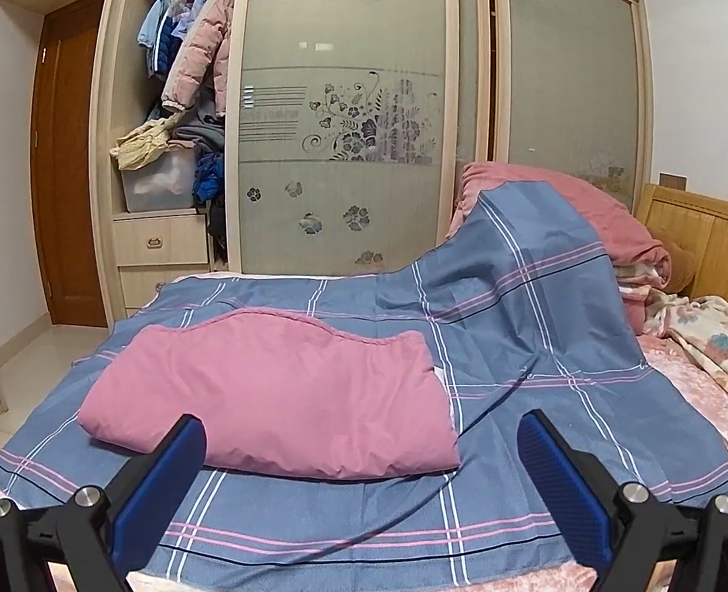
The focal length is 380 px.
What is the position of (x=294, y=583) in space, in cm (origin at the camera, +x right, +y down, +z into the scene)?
(-7.2, 29.3, 29.6)

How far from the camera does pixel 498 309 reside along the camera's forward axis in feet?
2.890

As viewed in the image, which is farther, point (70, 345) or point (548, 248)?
point (70, 345)

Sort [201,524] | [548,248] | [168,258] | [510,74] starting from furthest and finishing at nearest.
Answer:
1. [168,258]
2. [510,74]
3. [548,248]
4. [201,524]

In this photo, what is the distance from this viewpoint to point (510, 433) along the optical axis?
0.524 m

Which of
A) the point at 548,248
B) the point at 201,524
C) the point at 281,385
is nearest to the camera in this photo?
the point at 201,524

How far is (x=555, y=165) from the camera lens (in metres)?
1.341

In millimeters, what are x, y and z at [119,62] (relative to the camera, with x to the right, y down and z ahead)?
(-1009, -981, 1083)

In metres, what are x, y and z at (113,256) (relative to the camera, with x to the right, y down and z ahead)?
(-1.043, -0.176, 1.311)

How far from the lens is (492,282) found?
2.936 ft

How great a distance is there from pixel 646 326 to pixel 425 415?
0.928m

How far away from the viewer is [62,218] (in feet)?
5.350

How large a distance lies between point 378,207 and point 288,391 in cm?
96.7

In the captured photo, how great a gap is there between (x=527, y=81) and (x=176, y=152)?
1389 mm

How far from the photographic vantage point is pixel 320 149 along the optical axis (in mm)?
1245

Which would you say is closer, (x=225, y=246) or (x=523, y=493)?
(x=523, y=493)

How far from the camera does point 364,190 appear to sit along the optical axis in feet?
4.309

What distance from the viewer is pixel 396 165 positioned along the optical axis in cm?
129.2

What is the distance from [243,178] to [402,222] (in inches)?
23.63

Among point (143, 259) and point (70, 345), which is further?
point (70, 345)

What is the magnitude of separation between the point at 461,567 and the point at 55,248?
8.091 ft

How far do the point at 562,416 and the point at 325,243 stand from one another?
1.014 meters

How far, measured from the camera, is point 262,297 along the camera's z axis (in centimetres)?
103.8
